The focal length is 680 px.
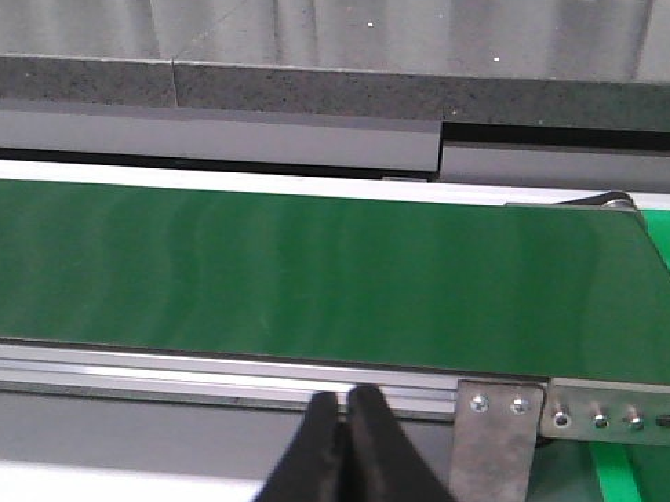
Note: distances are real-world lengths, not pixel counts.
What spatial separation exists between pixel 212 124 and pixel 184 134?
28 mm

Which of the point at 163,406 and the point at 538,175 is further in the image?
the point at 538,175

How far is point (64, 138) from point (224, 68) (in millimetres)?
162

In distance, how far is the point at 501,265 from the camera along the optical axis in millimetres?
337

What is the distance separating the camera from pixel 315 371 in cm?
27.5

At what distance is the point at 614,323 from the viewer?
0.297 metres

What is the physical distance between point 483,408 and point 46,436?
0.209 meters

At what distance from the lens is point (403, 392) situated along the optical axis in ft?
0.905

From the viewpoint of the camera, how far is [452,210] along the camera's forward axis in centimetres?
38.6

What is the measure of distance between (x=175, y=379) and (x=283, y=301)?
59 mm

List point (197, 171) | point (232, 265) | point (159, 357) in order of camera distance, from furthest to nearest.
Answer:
1. point (197, 171)
2. point (232, 265)
3. point (159, 357)

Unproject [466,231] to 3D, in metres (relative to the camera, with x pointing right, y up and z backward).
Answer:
(0.071, 0.011, -0.366)

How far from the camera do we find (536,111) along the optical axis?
1.745 feet

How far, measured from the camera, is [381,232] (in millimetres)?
364

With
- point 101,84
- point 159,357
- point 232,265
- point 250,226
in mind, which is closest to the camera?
point 159,357

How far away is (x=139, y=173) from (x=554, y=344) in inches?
16.32

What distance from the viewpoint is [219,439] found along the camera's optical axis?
328 millimetres

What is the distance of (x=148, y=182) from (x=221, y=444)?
1.006ft

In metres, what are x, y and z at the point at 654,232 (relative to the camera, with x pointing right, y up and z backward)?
(0.218, 0.013, -0.466)

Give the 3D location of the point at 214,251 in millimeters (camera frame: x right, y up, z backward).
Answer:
(-62, 0, -347)

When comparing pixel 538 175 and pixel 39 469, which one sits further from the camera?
pixel 538 175

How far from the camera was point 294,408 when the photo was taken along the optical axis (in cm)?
29.6

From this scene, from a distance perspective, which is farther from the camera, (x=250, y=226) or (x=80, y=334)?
(x=250, y=226)
